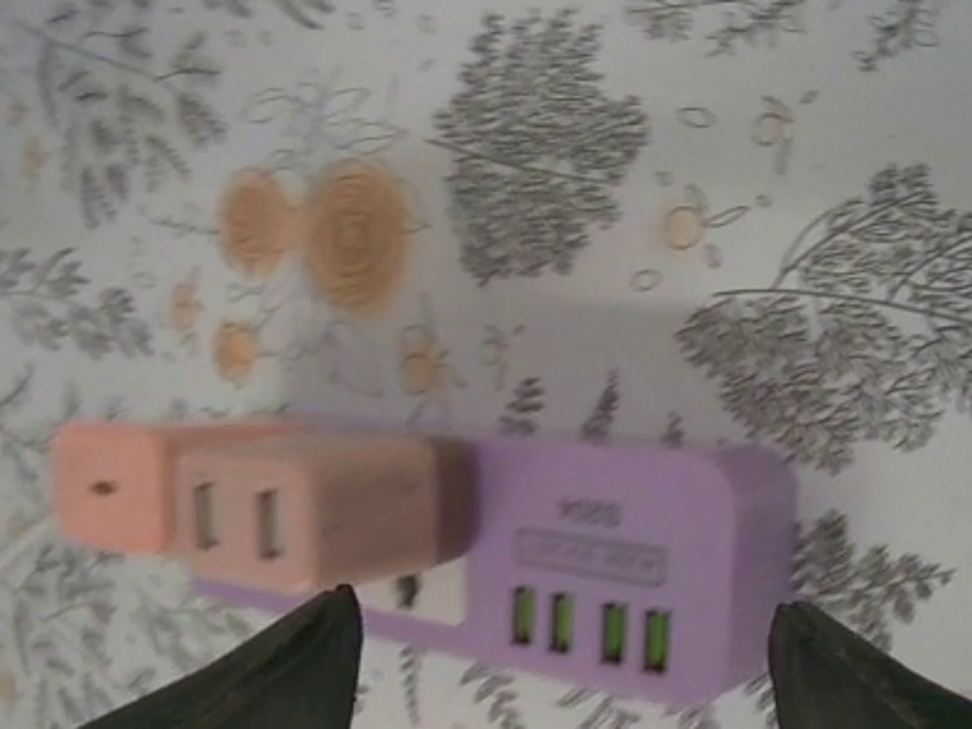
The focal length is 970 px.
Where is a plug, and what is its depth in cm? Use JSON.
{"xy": [288, 514], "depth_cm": 16.9}
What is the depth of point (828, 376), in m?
0.192
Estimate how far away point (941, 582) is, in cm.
18.4
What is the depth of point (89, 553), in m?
0.341
